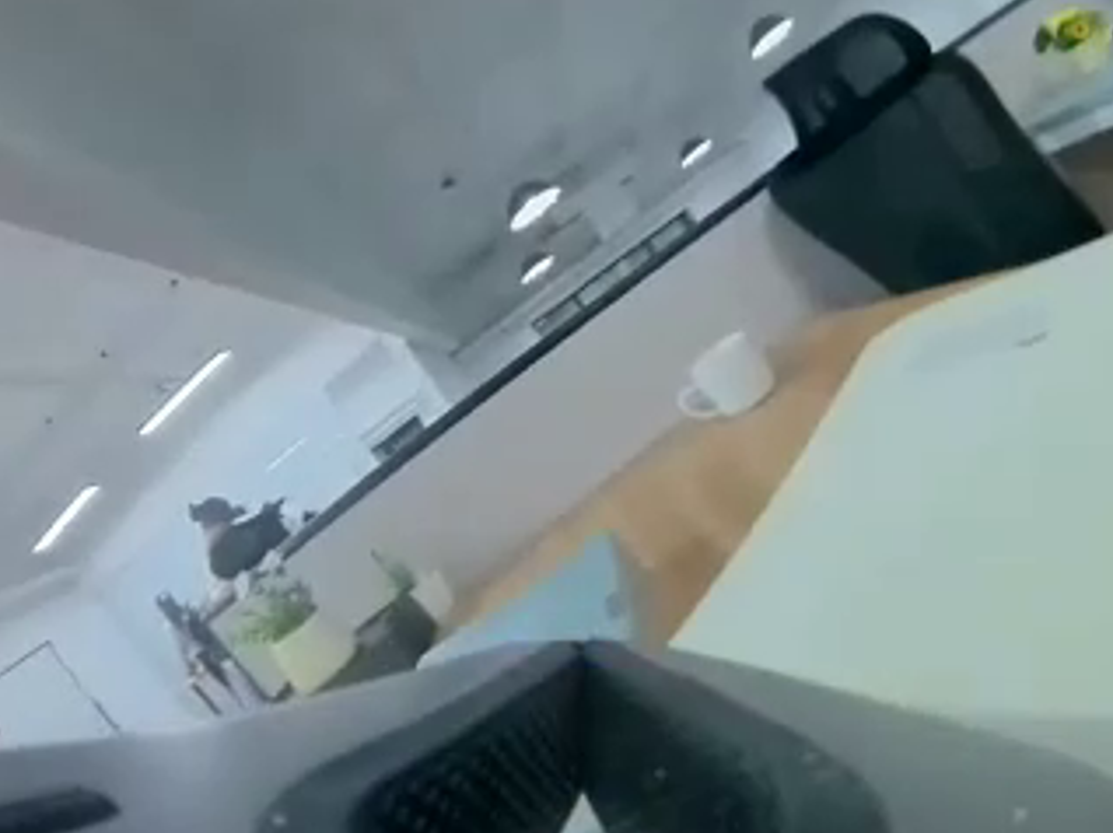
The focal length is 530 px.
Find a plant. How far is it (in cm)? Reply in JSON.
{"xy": [278, 603], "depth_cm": 60.4}
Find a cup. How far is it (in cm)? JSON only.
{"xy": [729, 379], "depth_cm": 68.9}
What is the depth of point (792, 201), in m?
0.832
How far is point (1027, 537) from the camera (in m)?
0.143
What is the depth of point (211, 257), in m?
1.850
